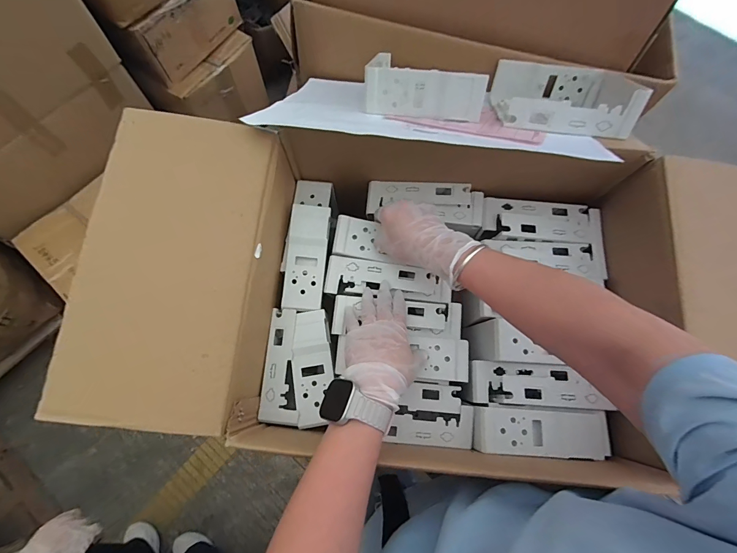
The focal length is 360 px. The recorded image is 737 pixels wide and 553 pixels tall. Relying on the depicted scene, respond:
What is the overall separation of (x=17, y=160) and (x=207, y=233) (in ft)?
3.16

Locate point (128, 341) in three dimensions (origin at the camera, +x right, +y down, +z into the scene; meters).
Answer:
(-0.239, 0.065, 0.349)

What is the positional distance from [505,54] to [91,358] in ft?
2.03

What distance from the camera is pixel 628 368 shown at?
276 millimetres

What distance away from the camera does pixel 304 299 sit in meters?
0.48

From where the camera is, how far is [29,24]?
817mm

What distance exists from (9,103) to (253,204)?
3.063 ft

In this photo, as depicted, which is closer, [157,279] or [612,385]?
[612,385]

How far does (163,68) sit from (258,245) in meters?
1.03

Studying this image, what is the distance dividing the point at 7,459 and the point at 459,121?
1.57m

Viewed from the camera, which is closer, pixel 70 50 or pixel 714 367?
pixel 714 367

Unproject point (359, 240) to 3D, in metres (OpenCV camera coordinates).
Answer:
(-0.013, -0.049, 0.490)

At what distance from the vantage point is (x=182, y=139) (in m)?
0.41

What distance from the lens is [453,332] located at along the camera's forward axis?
47.5 centimetres

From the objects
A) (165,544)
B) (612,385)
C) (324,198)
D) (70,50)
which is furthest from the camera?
(165,544)

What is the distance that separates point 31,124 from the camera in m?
0.92

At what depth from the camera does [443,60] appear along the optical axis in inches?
21.23

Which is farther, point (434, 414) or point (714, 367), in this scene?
point (434, 414)

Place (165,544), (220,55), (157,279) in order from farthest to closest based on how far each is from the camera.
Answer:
(220,55) > (165,544) > (157,279)

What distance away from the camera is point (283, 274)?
490 mm

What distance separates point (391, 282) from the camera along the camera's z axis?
1.577 feet

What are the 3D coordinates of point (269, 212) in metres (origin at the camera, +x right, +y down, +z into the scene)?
(-0.119, -0.076, 0.430)

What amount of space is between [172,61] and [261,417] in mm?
1142
